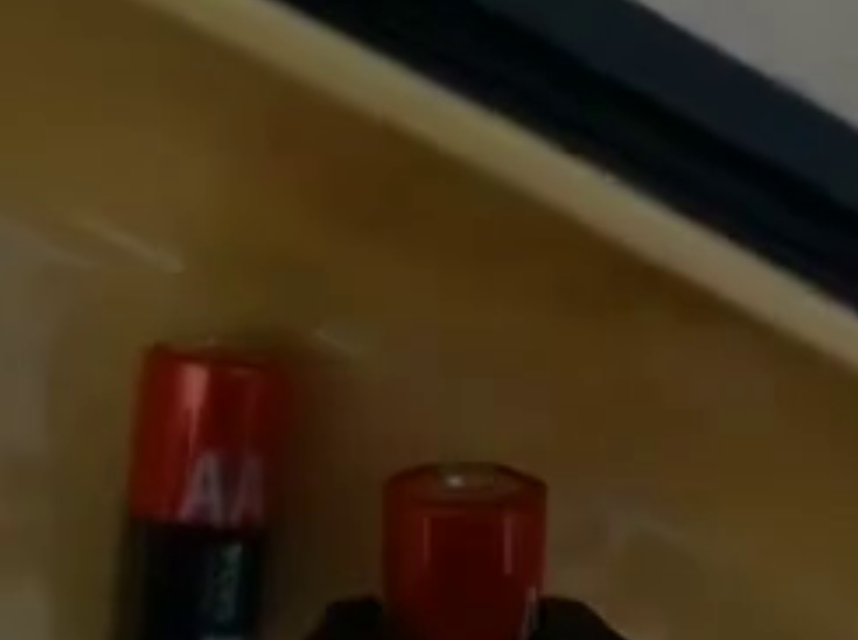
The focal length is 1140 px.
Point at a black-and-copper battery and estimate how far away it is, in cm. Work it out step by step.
Position in the image: (211, 389)
Edge pixels: (120, 589), (256, 602)
Apparent size = sqrt((256 - 120)^2 + (602 - 589)^2) = 137 px
Physical size: about 1.2 cm
Depth = focal length * physical size / apparent size = 1140 * 1.2 / 137 = 10.0 cm
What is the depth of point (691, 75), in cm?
10.4
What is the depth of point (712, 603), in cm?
10.7
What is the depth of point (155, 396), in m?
0.100
